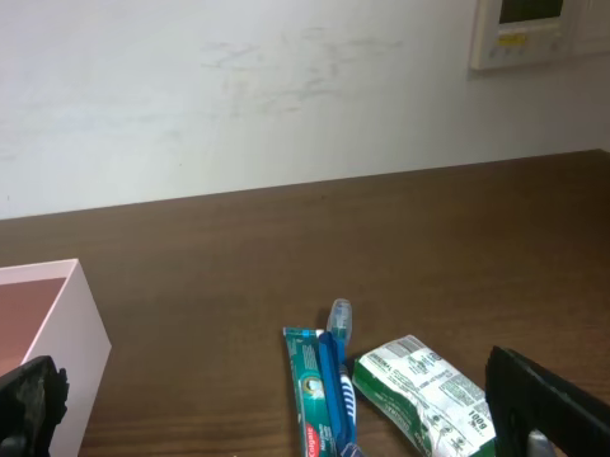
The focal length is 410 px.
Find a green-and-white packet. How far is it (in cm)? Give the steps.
Pixel: (431, 400)
Opposite edges: (402, 431), (460, 373)
Size in the image = √((460 − 402)² + (431 − 373)²) = 82 px
Actual size ≈ 5.1 cm
Distance = focal length × actual size / size in the image = 410 × 5.1 / 82 = 25.5 cm
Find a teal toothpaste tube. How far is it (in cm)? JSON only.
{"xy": [301, 337], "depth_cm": 32.9}
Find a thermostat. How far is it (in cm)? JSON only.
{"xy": [524, 27], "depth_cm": 53.3}
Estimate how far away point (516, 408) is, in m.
0.082
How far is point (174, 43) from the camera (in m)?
0.527
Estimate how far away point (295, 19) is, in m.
0.522
